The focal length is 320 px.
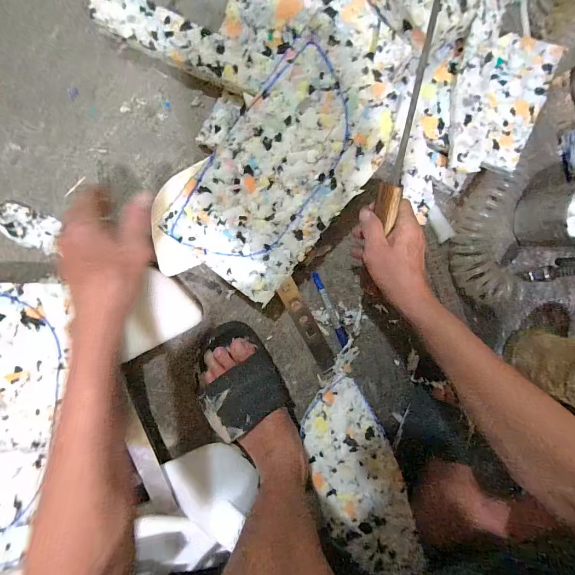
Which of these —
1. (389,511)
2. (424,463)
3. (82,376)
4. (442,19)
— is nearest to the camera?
(82,376)

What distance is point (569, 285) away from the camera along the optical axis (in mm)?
557

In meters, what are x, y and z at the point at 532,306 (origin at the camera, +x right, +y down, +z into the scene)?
(0.420, 0.032, 0.542)

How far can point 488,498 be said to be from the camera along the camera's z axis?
43.1cm

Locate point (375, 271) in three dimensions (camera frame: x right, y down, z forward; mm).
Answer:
(99, -18, 354)

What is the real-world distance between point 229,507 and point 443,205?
21.54 inches

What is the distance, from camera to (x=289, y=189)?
0.40 m

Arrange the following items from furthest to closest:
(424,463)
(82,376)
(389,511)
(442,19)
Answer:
(424,463) → (389,511) → (442,19) → (82,376)

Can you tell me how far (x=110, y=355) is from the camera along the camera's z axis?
0.876 ft

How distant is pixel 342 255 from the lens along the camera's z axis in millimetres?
476

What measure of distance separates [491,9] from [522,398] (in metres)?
0.44

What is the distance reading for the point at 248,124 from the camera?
1.224 feet

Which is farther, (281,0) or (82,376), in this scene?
(281,0)

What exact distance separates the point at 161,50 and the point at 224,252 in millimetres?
257

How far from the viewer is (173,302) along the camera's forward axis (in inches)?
16.98

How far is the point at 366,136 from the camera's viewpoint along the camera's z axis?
385 mm

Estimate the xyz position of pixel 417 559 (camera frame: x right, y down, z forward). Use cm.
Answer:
(17.9, 37.6, 43.6)

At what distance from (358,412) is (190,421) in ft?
0.85

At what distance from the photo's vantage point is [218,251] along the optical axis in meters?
0.39

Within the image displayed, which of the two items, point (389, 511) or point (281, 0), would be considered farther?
point (389, 511)

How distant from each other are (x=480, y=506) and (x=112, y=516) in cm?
46.0

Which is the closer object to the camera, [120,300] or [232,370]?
[120,300]

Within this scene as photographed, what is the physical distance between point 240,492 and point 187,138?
493 millimetres
